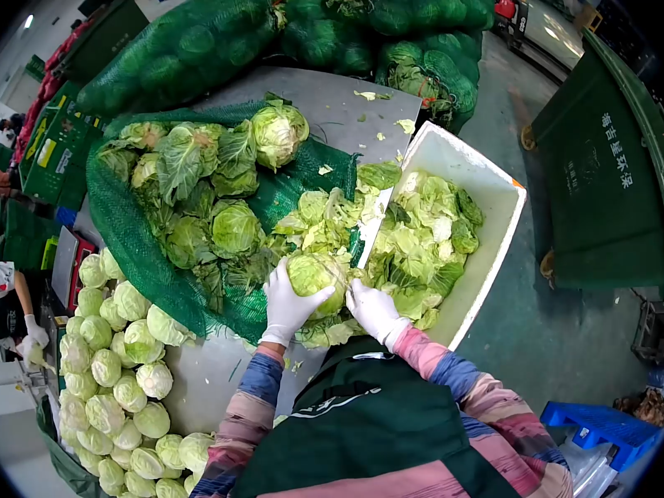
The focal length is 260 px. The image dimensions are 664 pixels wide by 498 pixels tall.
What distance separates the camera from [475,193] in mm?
902

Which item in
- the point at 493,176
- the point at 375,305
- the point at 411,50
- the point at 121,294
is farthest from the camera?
the point at 493,176

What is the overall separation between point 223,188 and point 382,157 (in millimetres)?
408

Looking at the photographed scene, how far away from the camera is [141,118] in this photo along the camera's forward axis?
1.478 feet

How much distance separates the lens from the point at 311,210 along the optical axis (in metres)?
0.59

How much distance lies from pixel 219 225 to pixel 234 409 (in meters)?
0.39

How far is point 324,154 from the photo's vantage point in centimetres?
60.3

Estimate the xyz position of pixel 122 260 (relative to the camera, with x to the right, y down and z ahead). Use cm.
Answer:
(-47.9, 2.5, 43.8)

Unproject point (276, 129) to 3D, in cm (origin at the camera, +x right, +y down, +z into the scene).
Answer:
(-12.4, -27.3, 52.4)

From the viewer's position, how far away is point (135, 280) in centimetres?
45.2

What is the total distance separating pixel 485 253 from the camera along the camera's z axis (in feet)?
2.51

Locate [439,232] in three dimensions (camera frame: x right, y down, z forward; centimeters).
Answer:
(40.2, -6.4, 89.5)

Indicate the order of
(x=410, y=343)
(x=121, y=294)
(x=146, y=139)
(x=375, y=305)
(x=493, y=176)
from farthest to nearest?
(x=493, y=176), (x=121, y=294), (x=146, y=139), (x=375, y=305), (x=410, y=343)

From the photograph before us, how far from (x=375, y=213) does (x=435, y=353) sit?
0.36 metres

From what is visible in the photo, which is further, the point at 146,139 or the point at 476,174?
the point at 476,174

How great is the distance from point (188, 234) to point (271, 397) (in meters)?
0.41

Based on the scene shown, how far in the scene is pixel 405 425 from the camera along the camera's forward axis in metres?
0.20

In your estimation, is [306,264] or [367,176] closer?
[306,264]

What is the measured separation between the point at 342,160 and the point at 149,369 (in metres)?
0.78

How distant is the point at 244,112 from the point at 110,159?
1.192 feet

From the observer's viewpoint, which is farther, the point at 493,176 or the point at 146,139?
the point at 493,176

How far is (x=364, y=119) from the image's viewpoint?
64.9 centimetres

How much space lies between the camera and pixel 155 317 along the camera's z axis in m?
0.51
